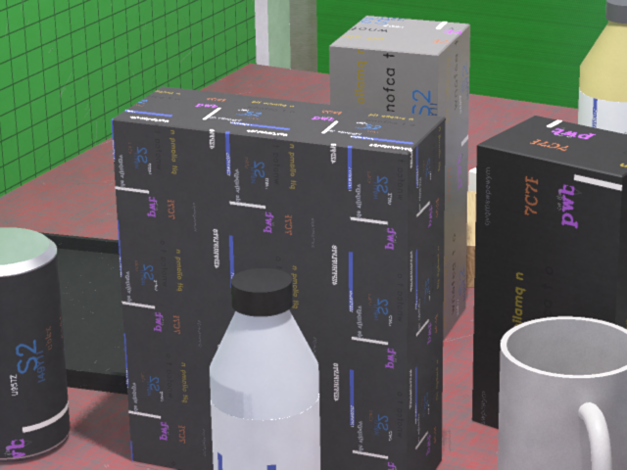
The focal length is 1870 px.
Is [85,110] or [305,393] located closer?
[305,393]

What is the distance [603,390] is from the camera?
3.091 ft

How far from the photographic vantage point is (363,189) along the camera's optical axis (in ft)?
3.119

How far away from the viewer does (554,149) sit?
103.3 cm

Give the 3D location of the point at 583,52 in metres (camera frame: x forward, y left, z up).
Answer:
(3.256, -0.471, 0.319)

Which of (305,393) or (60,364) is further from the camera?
(60,364)

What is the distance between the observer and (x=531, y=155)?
1.024 meters

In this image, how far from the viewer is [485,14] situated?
3.319 metres

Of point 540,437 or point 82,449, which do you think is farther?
point 82,449

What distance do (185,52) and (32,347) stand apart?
680 mm

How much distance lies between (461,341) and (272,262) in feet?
0.851

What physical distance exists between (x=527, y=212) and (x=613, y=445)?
0.148 meters

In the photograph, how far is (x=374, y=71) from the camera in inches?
44.92

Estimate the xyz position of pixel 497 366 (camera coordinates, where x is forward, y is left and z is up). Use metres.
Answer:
(1.084, -0.107, -0.076)

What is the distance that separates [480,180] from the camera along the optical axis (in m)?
1.049

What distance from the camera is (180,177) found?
98.9 centimetres

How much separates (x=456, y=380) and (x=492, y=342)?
0.085m
